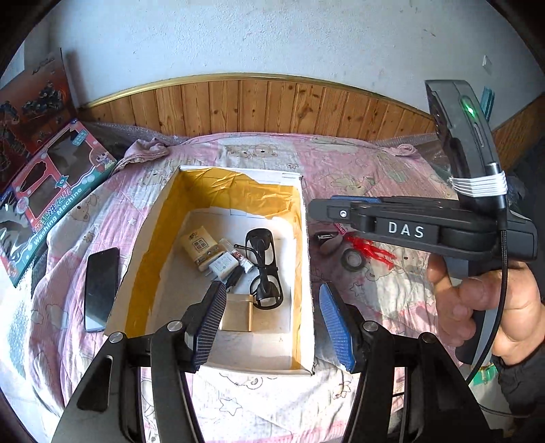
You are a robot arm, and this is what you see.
| far object pixel [315, 79] vs pixel [370, 149] | pixel [370, 149] |
| Euclidean pixel [370, 149]–pixel [255, 328] (mm) | 781 |
| distance from pixel [404, 223] to pixel [315, 79] (mm) | 672 |
| farther object (pixel [112, 191] | pixel [427, 202]) | pixel [112, 191] |
| camera-to-pixel [255, 328] distance (mm) | 295 |
| pixel [404, 223] depth from viewpoint (mm) | 94 |
